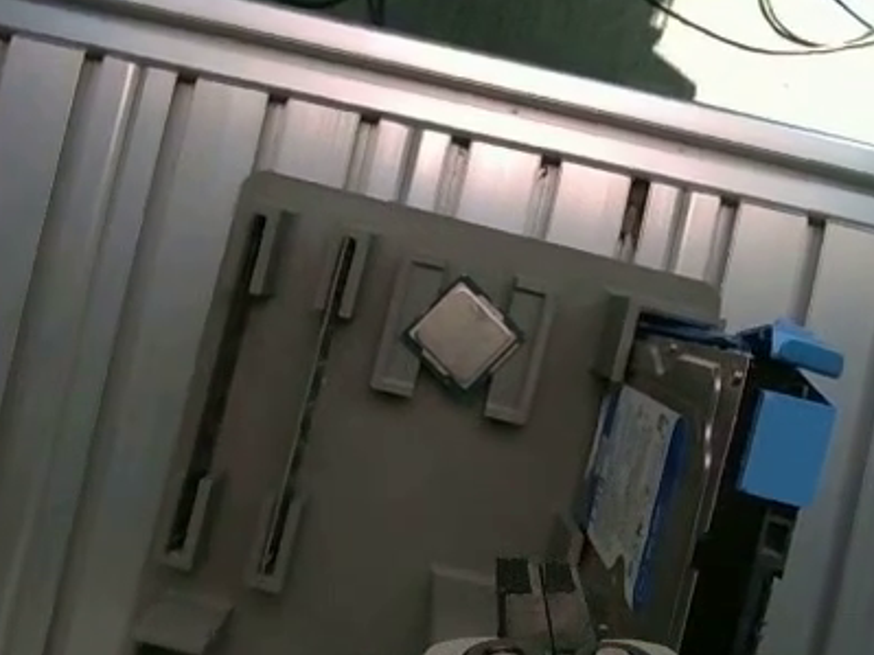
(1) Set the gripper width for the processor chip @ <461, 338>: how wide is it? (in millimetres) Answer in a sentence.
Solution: The real width of the processor chip @ <461, 338> is roughly 35 millimetres.
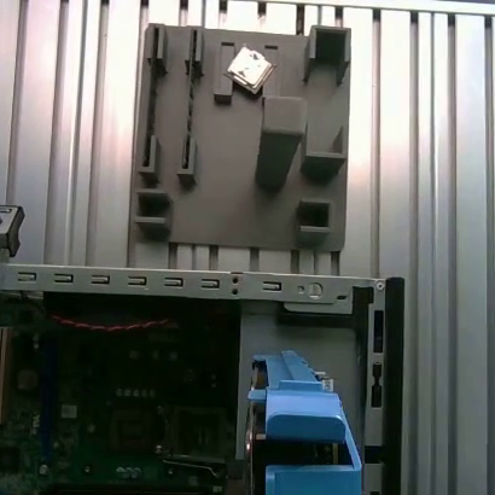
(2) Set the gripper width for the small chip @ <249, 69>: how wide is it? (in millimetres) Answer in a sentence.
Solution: The real width of the small chip @ <249, 69> is roughly 38 millimetres.
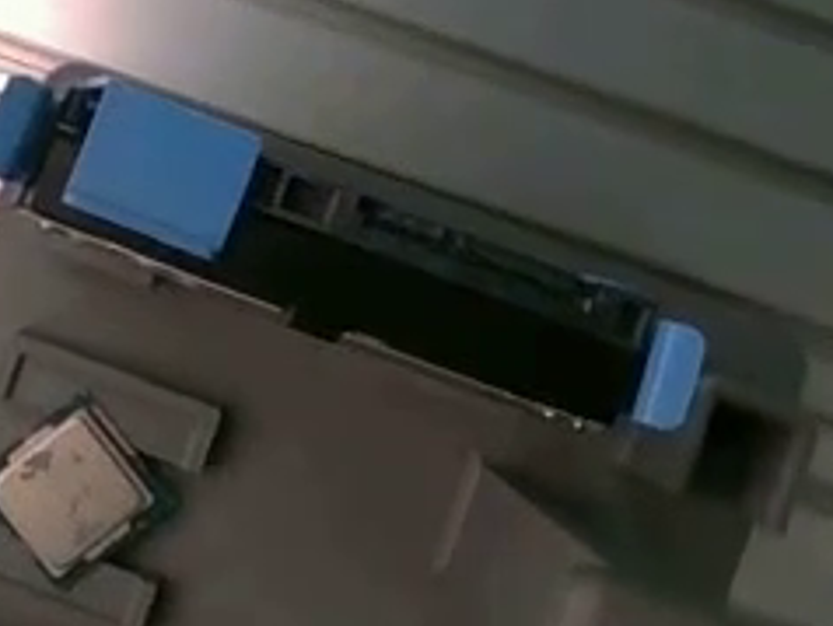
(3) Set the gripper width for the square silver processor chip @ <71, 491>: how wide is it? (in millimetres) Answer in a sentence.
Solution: The real width of the square silver processor chip @ <71, 491> is roughly 35 millimetres.
